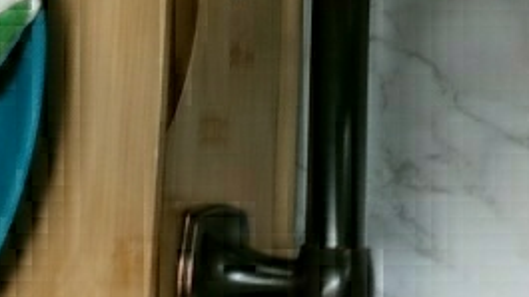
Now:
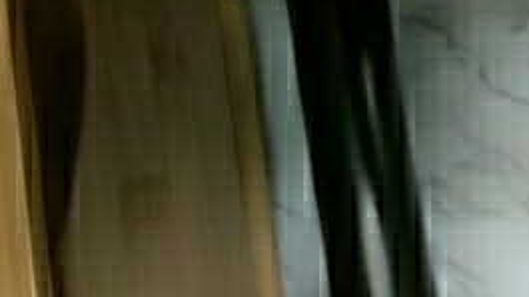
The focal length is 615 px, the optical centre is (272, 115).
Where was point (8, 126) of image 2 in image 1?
[161, 66]
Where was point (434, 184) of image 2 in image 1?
[408, 166]
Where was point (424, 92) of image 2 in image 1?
[414, 104]
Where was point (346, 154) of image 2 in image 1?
[331, 116]
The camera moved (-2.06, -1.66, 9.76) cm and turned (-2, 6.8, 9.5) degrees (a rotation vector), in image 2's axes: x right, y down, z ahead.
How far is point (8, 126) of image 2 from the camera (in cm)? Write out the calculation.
Same point in image 1: (161, 66)
Lens distortion: small
With the camera's turn undone = (161, 66) rotated by (2, -6.8, -9.5) degrees = (75, 68)
Shift in x = 75 − 8 = 67 px
Pixels from centre = 75 − 272 = -197 px
Depth = (focal length × move right − pixels from centre × move ahead) / shift = (615 × (-2.06) − (-197) × 9.76) / 67 = (-1266.9 − (-1922.72)) / 67 = 655.82 / 67 = 9.8 cm
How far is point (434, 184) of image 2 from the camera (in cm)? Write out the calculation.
Same point in image 1: (408, 166)
Lens distortion: small
With the camera's turn undone = (408, 166) rotated by (2, -6.8, -9.5) degrees = (338, 127)
Shift in x = 338 − 434 = -96 px
Pixels from centre = 338 − 272 = 66 px
Depth = (focal length × move right − pixels from centre × move ahead) / shift = (615 × (-2.06) − 66 × 9.76) / (-96) = (-1266.9 − 644.16) / (-96) = -1911.06 / (-96) = 19.9 cm
